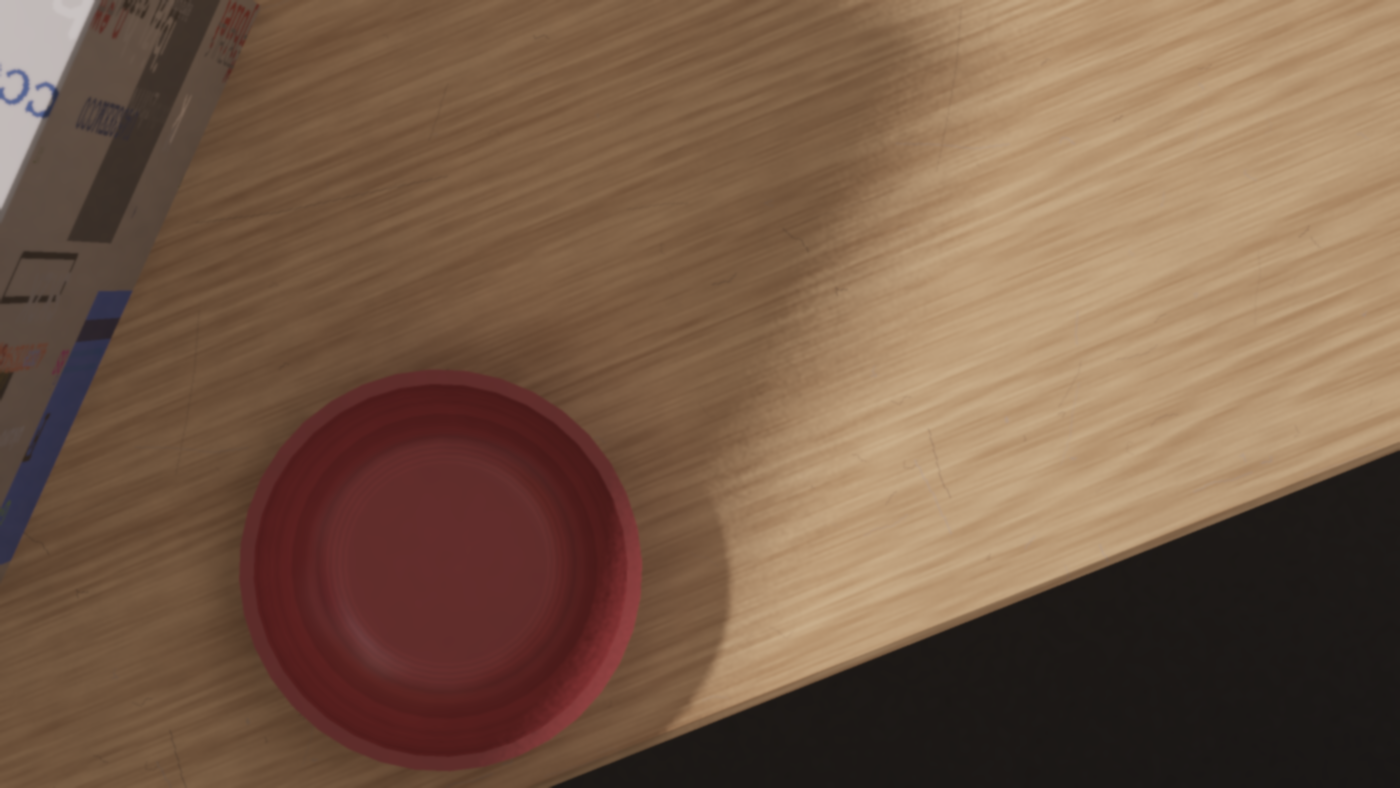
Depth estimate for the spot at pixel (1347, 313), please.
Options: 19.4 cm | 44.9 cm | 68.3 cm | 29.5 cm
68.3 cm
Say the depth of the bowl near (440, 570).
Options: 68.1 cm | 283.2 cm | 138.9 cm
68.1 cm
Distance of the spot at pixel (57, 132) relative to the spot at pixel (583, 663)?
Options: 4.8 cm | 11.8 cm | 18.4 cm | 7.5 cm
18.4 cm
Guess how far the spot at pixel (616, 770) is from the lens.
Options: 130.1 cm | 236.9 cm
130.1 cm
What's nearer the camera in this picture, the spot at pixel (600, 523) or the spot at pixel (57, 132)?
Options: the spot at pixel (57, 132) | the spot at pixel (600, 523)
the spot at pixel (57, 132)
